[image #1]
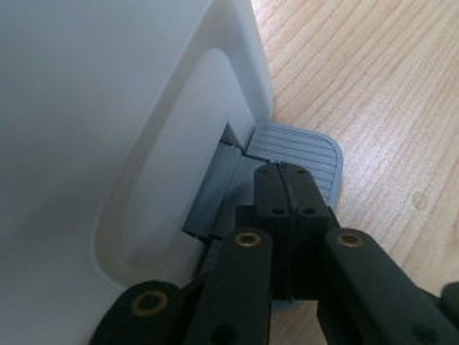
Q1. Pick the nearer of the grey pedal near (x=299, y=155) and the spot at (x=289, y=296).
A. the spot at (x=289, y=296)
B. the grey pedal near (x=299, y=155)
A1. A.

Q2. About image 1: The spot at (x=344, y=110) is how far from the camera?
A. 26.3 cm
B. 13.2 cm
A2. B.

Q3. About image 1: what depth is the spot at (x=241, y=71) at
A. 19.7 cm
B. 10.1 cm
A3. B.

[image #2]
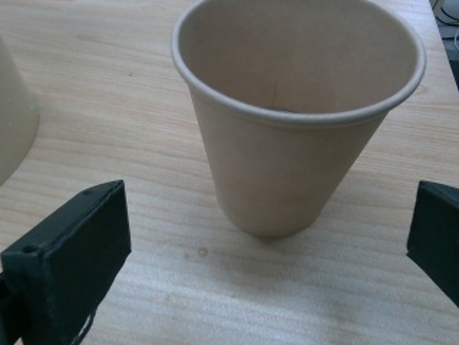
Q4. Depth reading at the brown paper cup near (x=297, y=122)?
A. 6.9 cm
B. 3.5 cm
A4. A.

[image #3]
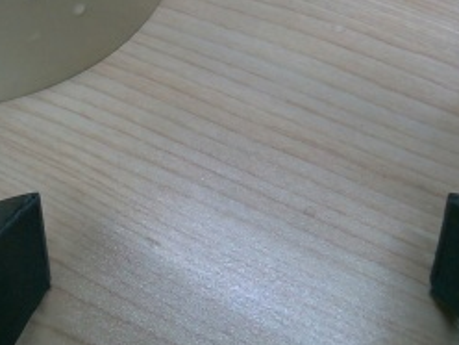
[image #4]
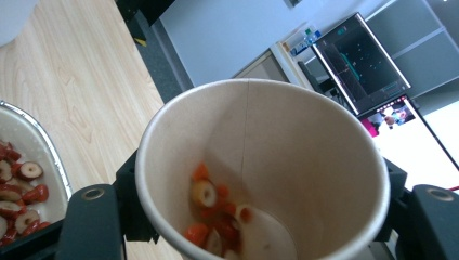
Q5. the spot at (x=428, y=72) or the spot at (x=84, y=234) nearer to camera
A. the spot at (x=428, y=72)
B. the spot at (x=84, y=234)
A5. B.

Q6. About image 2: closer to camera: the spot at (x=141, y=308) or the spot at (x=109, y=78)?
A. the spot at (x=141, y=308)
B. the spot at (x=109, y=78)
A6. A.

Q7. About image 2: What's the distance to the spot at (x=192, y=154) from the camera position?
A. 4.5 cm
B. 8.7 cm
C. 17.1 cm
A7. C.

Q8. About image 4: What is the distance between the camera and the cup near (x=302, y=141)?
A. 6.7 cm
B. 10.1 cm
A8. B.

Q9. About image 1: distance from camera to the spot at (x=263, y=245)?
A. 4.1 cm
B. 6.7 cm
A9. B.

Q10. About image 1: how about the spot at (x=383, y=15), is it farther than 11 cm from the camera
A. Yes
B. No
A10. A.

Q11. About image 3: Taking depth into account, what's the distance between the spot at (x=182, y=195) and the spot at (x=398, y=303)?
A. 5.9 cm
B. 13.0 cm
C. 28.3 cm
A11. A.

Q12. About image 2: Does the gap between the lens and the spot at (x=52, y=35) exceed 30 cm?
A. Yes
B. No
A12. B.

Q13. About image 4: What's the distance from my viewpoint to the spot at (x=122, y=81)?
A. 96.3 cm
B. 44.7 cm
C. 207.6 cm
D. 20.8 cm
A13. B.

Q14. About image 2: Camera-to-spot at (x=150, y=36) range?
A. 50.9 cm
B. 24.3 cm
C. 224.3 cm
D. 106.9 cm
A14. B.

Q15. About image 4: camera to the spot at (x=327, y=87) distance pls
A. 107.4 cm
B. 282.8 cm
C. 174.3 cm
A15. C.

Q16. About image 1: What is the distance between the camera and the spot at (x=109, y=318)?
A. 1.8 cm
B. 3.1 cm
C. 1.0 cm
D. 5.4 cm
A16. D.

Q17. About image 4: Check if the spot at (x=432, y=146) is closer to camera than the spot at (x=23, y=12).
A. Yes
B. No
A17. B.

